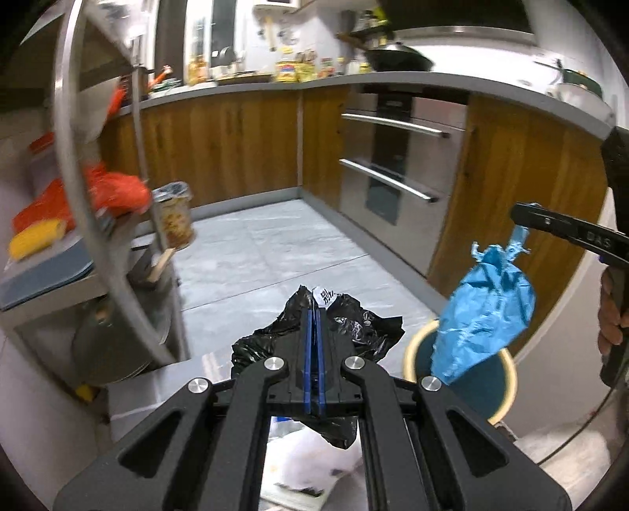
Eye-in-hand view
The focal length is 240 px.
am i right that the blue bag at pixel [483, 315] is further from camera than the spot at [495, 355]
nope
distance camera the round bin at pixel [499, 389]
Give it in cm. Just the number.
33.3
Judging from the image, how far is the round bin at pixel [499, 389] from the blue bag at pixel [483, 315]? Give it in cm. Just the number.
34.6
Camera distance of the crumpled black plastic bag at pixel [365, 334]? Give it in cm. Just the number.
13.5
Which has the lower depth value, the spot at [337, 90] or the spot at [199, 331]?
spot at [199, 331]
The spot at [396, 241] vs the spot at [495, 383]: how much deeper into the scene is the first? Give it in cm. Just the number.
55.6
